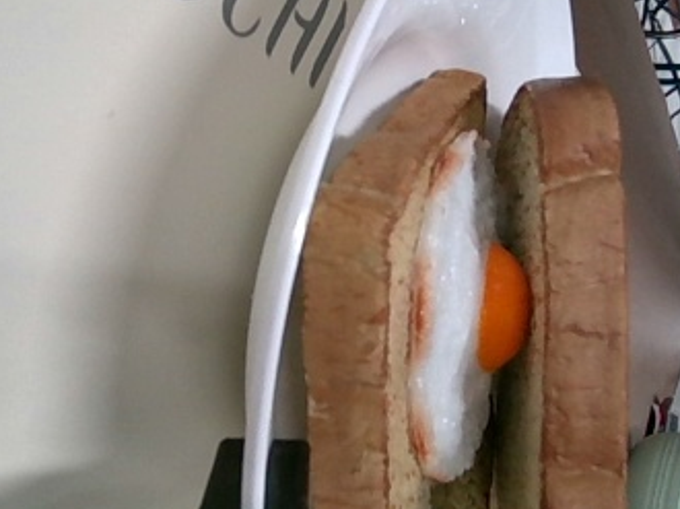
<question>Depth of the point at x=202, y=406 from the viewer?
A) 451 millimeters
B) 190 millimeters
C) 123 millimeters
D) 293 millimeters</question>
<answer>B)</answer>
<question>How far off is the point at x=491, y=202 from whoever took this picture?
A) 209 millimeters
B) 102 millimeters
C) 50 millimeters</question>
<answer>A)</answer>
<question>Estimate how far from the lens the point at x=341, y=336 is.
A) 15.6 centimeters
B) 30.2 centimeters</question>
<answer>A)</answer>
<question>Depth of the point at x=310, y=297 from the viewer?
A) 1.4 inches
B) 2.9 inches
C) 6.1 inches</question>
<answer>C)</answer>
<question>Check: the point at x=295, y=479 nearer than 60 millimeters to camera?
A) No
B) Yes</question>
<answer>A)</answer>
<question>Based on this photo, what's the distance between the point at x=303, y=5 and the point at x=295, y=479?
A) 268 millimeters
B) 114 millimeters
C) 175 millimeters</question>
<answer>B)</answer>
